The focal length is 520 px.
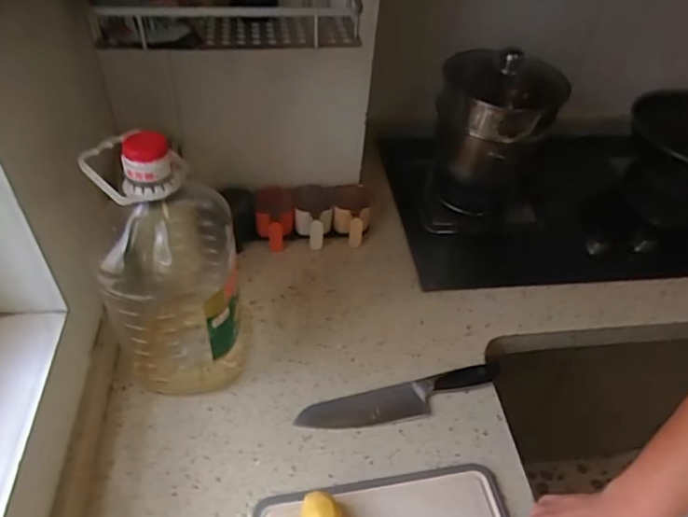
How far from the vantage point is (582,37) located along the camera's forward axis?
1020 millimetres

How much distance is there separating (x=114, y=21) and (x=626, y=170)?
1040 millimetres

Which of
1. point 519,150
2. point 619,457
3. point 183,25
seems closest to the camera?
point 183,25

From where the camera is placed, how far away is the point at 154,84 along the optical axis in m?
0.70

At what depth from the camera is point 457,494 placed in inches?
24.19

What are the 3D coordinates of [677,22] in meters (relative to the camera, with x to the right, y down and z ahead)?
(0.673, -0.476, 1.056)

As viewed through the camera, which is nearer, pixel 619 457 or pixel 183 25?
pixel 183 25

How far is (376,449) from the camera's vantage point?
26.05 inches

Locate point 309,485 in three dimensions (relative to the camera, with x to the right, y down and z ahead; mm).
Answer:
(-41, 271, 623)

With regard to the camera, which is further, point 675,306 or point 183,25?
point 675,306

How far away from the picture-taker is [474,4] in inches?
42.58

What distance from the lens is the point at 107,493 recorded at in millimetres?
597

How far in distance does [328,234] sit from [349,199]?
74 mm

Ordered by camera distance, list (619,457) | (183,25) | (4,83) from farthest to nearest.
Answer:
1. (619,457)
2. (4,83)
3. (183,25)

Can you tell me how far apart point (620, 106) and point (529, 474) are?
0.96 metres

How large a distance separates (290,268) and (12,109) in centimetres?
45.2

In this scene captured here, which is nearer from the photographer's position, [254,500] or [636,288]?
[254,500]

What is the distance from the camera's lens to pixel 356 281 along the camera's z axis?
866 mm

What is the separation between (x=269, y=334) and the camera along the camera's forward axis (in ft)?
2.53

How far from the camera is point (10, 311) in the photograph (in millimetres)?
591

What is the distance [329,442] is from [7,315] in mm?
405

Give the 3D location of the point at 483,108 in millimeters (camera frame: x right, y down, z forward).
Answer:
(223, -240, 837)

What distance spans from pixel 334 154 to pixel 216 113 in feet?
0.71
